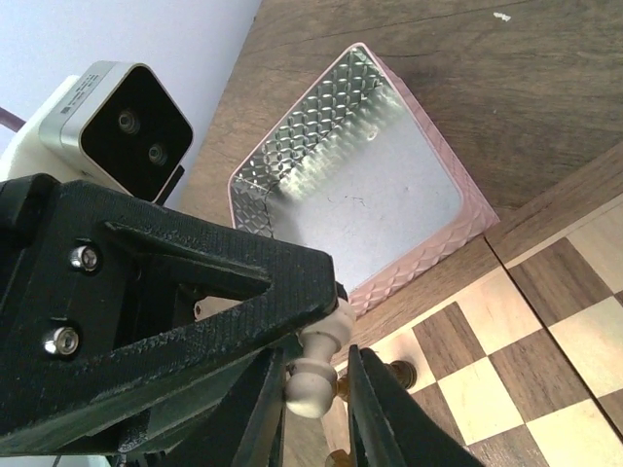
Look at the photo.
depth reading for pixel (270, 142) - 33.5cm.
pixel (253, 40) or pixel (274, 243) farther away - Pixel (253, 40).
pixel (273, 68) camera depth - 45.9cm.
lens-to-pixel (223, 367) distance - 9.0cm.
